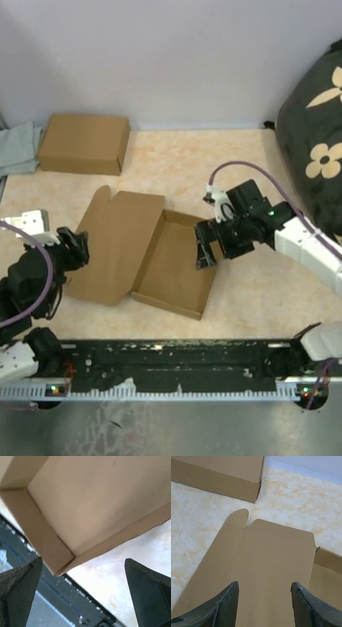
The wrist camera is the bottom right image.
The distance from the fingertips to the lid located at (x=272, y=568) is 23 cm.
